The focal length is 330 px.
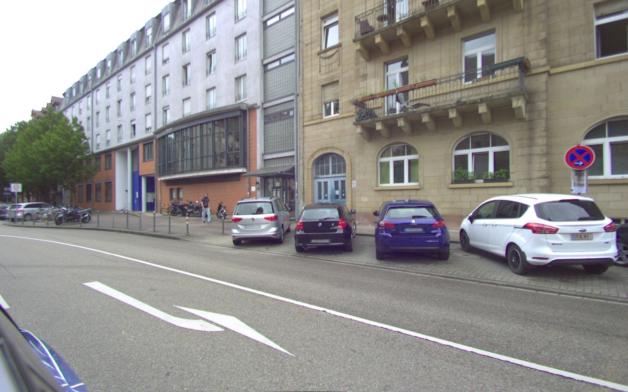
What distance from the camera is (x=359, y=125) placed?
567 inches

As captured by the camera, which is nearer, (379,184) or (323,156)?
(379,184)

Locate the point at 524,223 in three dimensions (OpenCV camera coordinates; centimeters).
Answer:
(424, 54, 642)

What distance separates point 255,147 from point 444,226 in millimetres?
15497

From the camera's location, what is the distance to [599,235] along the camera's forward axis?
5830 millimetres

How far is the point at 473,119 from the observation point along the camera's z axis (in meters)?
12.2

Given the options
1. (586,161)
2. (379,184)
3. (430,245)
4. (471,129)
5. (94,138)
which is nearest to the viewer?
(430,245)

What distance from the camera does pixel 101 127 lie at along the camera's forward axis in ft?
132

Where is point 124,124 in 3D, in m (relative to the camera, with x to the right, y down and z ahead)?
(-20.06, -7.42, 35.52)

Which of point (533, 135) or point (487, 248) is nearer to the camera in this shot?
point (487, 248)

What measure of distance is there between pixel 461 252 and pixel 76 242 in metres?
14.2

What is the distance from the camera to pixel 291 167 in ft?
61.0

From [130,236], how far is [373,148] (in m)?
12.2

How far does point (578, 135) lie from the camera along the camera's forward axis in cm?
1059

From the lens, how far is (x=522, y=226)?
21.4 ft

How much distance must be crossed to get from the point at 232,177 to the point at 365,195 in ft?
36.2

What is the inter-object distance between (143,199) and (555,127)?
3331 cm

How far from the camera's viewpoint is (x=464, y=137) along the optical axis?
41.6 ft

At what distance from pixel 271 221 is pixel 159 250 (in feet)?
12.4

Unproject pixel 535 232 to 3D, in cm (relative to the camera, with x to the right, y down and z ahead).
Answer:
(427, 68, 616)

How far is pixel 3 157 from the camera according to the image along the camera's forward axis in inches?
1905

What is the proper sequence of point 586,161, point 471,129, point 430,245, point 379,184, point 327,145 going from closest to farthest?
point 430,245 < point 586,161 < point 471,129 < point 379,184 < point 327,145

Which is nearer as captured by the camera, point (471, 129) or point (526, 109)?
point (526, 109)
